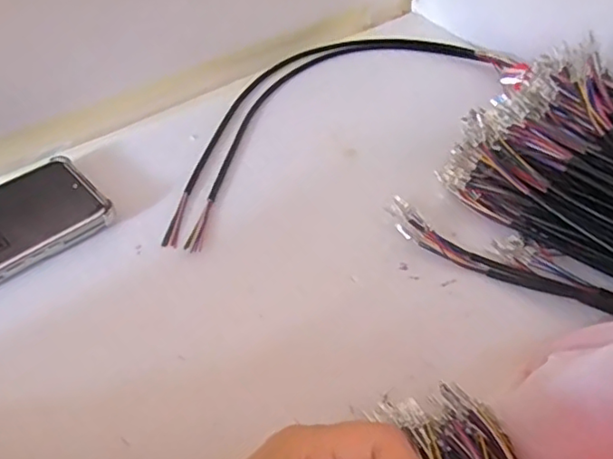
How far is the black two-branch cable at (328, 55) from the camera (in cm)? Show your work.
Edge pixels: (161, 247), (500, 56)
Actual size: about 32.9 cm
Size in pixels = sqrt((500 - 161)^2 + (247 - 56)^2) = 389 px
Focal length: about 600 px
Depth = focal length * actual size / size in pixels = 600 * 32.9 / 389 = 50.7 cm
